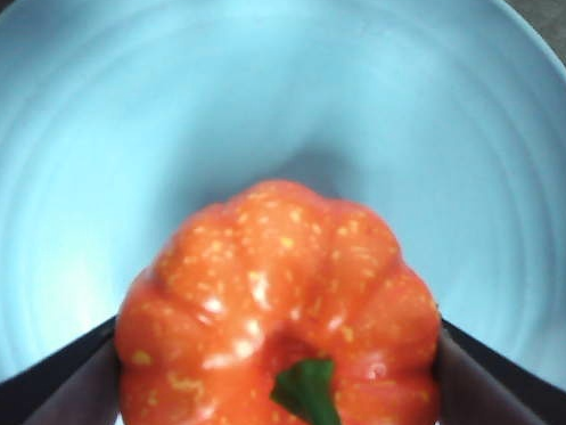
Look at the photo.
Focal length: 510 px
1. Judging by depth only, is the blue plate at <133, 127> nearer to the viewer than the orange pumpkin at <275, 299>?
no
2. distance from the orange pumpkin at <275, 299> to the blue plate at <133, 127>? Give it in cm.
8.2
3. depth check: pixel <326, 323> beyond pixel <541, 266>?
no
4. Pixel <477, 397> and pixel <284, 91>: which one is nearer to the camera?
pixel <477, 397>
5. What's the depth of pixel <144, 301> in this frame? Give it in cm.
10.5
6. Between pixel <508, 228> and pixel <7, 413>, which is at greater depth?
pixel <508, 228>
